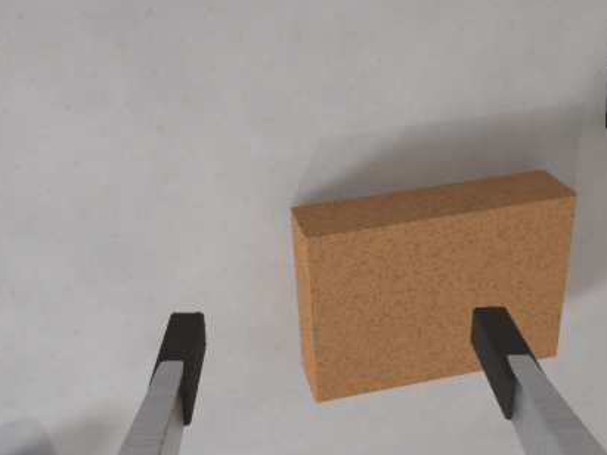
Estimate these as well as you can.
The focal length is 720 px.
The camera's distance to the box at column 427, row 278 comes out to 32 cm.
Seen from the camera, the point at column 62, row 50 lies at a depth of 27 cm.
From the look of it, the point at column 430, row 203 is 32 cm from the camera.
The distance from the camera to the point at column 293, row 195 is 32 cm.
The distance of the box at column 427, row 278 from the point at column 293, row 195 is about 7 cm.
